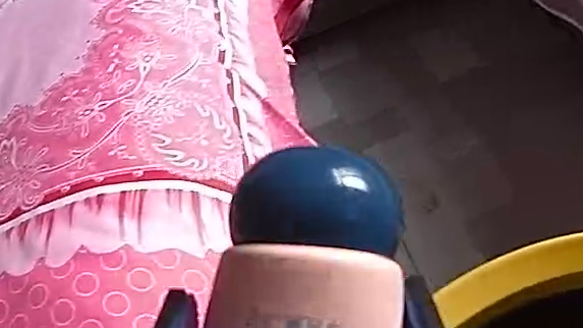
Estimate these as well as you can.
approx. length of the blue round cap (mm): 30
sensor-to-blue round cap distance (mm): 107
